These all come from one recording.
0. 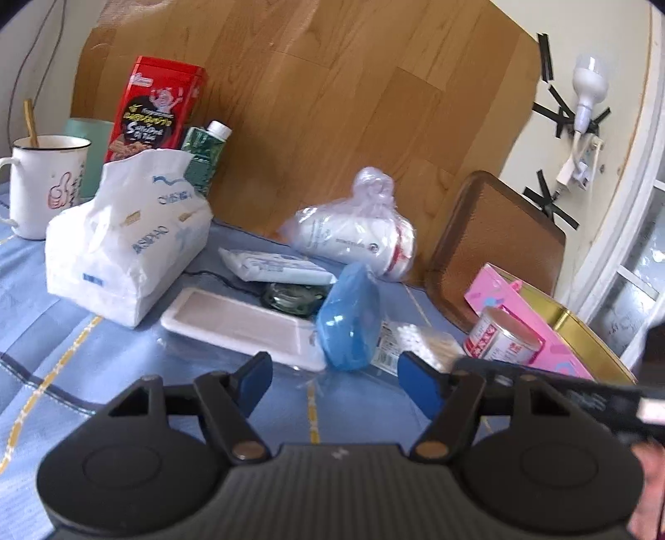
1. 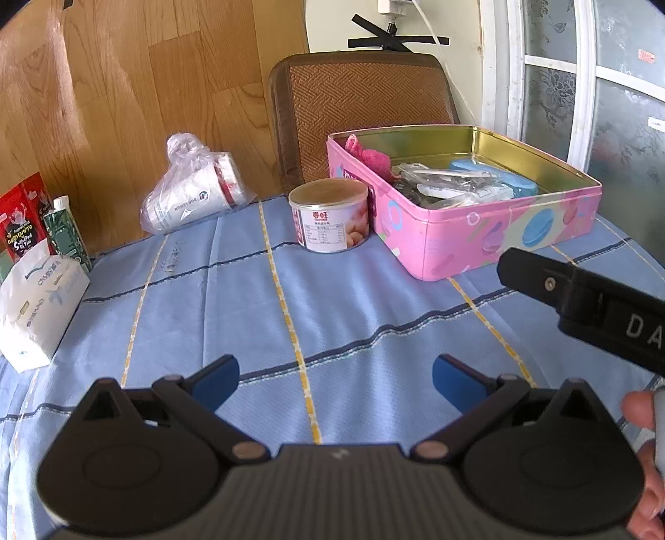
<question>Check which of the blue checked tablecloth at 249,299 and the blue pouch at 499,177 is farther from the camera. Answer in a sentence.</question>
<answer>It's the blue pouch.</answer>
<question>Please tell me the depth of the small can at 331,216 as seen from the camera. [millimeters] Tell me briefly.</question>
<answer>Estimated at 294 mm.</answer>
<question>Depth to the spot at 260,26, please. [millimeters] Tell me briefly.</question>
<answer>358 mm, roughly.</answer>
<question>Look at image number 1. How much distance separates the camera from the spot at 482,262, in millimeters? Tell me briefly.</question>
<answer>277 mm.</answer>
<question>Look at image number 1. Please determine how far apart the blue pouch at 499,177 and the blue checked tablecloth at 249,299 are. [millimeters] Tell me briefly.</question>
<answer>Around 345 mm, point to point.</answer>
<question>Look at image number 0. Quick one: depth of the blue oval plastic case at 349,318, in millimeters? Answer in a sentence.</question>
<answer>I'd say 205 mm.</answer>
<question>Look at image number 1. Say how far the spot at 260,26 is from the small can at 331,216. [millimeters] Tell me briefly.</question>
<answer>~378 mm</answer>
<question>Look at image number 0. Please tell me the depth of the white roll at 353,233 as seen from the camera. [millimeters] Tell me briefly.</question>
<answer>Depth: 397 mm.</answer>
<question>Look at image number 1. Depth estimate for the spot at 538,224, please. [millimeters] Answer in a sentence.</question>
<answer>I'd say 267 mm.</answer>
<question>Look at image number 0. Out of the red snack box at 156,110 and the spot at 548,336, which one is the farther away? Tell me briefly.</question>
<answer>Probably the spot at 548,336.</answer>
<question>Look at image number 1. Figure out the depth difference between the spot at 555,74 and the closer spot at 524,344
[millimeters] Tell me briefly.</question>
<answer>Something like 196 mm.</answer>
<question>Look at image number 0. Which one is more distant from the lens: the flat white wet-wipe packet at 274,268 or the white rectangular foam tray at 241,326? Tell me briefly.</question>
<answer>The flat white wet-wipe packet, by depth.</answer>
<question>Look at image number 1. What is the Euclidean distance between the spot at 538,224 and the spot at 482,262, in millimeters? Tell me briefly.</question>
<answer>78 mm or so.</answer>
